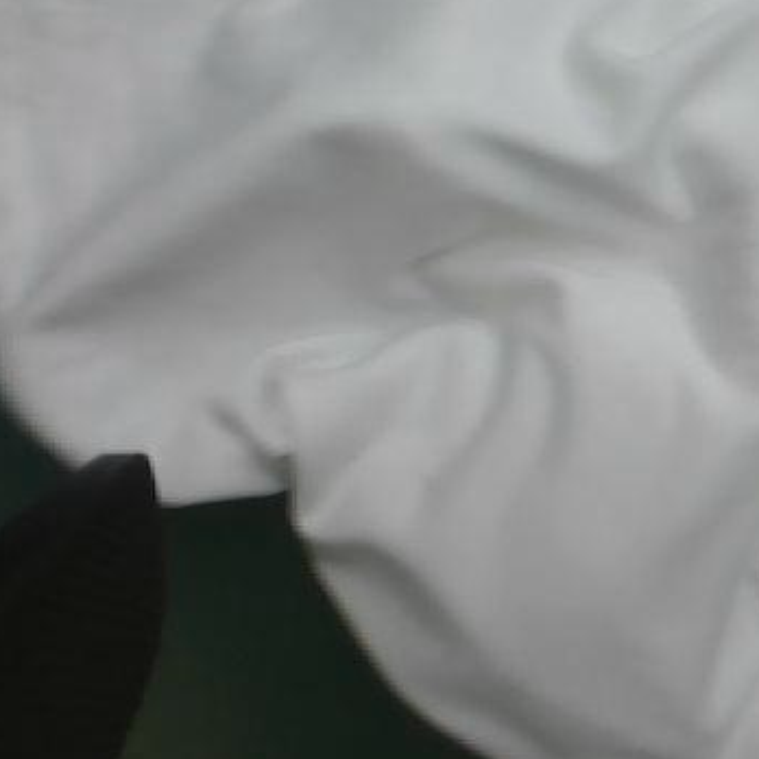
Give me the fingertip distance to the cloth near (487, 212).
About 16.4 centimeters
